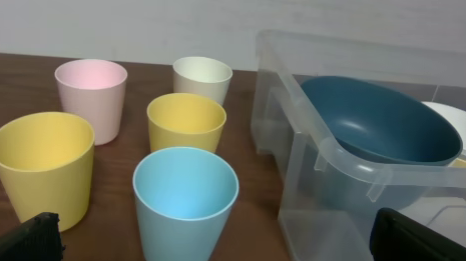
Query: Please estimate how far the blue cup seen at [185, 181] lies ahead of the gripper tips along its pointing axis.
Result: 15.2 centimetres.
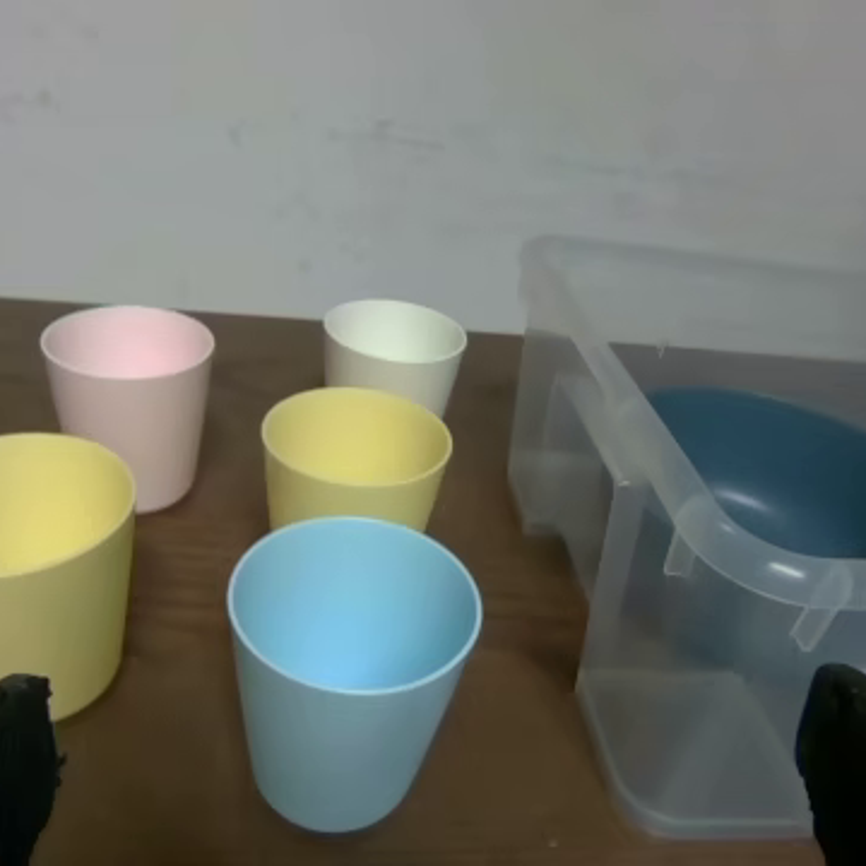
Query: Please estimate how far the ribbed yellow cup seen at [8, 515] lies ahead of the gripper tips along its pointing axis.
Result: 17.8 centimetres.
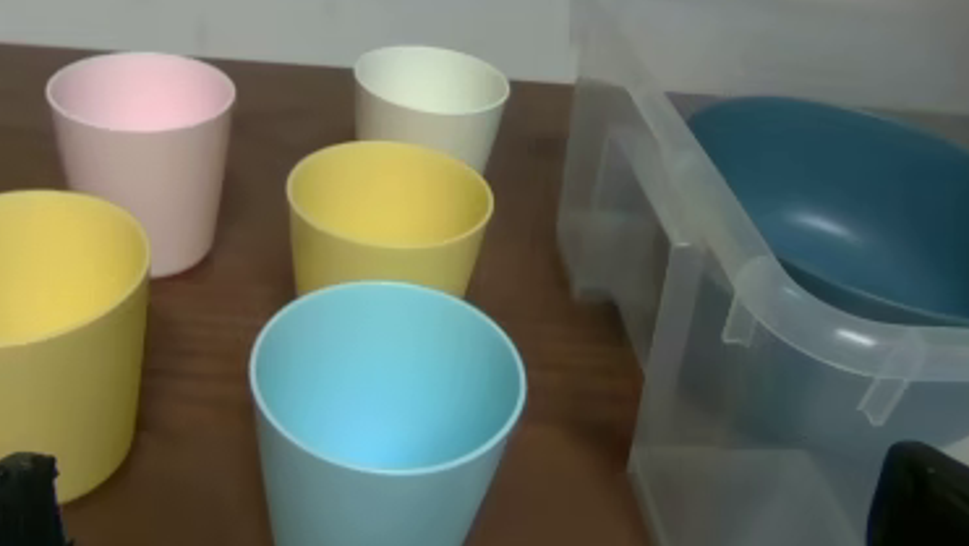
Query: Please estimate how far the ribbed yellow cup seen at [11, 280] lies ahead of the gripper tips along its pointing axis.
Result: 17.8 centimetres.
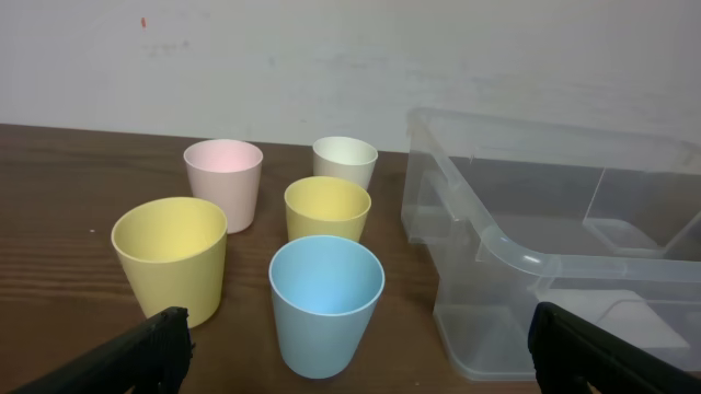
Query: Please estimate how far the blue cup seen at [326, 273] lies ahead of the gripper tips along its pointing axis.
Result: 15.2 centimetres.
